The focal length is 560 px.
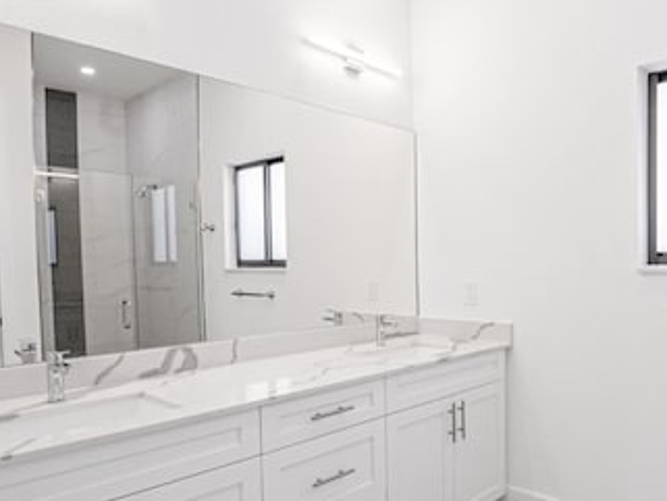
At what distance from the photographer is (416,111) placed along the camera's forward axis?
10.3 ft

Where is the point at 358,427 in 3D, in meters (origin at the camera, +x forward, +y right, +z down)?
(2.04, 0.11, 0.65)

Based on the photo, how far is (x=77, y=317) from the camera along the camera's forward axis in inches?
82.4

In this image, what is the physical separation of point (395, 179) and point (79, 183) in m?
1.52

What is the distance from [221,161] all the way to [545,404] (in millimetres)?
1823

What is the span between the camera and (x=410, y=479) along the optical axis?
7.23 ft

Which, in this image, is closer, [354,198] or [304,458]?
[304,458]

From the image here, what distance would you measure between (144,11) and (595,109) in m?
1.83

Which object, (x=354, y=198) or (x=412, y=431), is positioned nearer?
(x=412, y=431)

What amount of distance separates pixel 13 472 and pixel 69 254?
2.85 feet

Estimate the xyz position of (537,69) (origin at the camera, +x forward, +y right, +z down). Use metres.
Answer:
(2.55, 0.97, -0.85)

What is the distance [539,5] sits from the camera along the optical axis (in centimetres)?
254

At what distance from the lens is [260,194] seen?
2.62 meters

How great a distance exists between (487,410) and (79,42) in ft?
7.16

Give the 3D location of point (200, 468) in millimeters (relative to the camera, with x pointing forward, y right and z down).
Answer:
(1637, -349, 610)

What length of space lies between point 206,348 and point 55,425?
68 cm

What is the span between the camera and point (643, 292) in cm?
214

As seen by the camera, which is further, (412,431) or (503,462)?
(503,462)

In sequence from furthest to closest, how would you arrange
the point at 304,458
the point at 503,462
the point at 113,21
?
the point at 503,462, the point at 113,21, the point at 304,458

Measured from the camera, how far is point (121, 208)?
2.25 meters

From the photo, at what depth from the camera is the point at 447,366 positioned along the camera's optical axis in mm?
2400

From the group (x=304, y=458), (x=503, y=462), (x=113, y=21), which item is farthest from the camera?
(x=503, y=462)

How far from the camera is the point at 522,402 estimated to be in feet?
8.56
